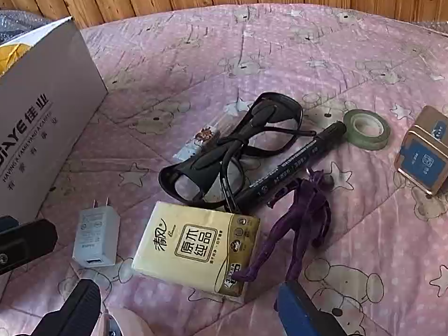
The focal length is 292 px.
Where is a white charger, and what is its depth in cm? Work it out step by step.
Pixel: (95, 236)
Endpoints: (93, 267), (99, 205)
Span in the image = sqrt((99 - 93)**2 + (267 - 205)**2) = 62 px
Real span ~ 4.8 cm
Depth = focal length * real span / span in the image = 292 * 4.8 / 62 = 22.6 cm
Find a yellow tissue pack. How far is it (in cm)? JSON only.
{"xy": [196, 247], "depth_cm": 18.0}
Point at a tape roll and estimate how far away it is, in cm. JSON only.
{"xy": [367, 130], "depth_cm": 22.6}
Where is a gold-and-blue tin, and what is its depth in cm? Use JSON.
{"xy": [428, 153], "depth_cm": 16.2}
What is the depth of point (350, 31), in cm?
34.1
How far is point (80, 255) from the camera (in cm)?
20.4
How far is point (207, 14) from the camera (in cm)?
45.3
